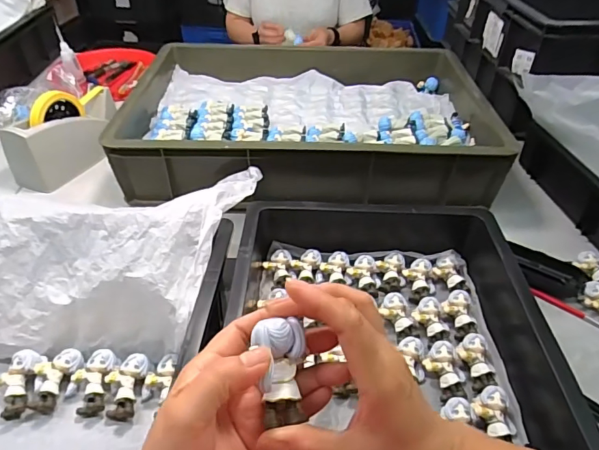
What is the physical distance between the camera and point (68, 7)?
138.9 centimetres

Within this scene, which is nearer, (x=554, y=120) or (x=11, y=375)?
(x=11, y=375)

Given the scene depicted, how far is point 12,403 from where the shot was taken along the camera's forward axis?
1.306 feet

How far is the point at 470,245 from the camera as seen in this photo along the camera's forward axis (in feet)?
1.77

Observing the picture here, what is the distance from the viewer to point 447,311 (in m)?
0.49

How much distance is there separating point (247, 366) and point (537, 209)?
1.853 ft

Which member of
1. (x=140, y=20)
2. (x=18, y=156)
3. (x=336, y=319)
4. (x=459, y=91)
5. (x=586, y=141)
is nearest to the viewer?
(x=336, y=319)

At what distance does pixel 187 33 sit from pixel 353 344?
6.524 feet

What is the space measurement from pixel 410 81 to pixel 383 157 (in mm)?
328

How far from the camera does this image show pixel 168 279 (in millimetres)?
425

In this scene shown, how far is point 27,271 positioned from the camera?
446 mm

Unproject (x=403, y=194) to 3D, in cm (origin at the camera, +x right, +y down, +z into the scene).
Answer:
(15.4, -4.4, 64.3)

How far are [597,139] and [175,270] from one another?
528mm

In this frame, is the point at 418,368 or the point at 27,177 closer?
the point at 418,368

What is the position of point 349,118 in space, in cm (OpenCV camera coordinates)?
(8.6, -18.1, 75.1)

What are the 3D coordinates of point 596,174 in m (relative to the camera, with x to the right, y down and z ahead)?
(0.383, -0.065, 0.560)

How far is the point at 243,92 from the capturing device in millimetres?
812

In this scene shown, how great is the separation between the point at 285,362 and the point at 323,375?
2.5 cm

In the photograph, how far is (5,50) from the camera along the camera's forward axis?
84.3 centimetres

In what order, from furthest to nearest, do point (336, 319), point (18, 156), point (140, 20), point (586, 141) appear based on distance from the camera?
point (140, 20) → point (18, 156) → point (586, 141) → point (336, 319)

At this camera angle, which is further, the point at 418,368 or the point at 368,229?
the point at 368,229

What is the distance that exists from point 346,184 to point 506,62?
1.155 ft

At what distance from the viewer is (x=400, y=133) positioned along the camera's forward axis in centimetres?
68.1
